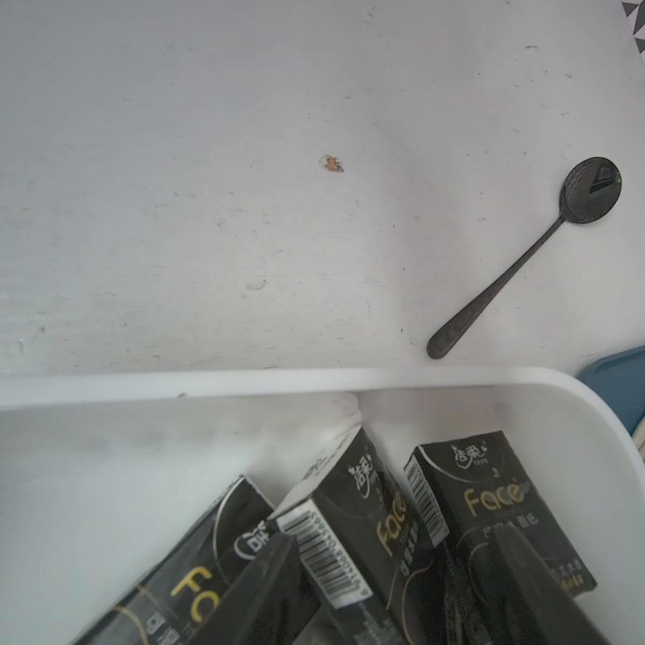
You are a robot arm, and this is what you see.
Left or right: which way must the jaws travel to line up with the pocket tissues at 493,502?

right

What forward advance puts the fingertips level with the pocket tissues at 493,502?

0.8 inches

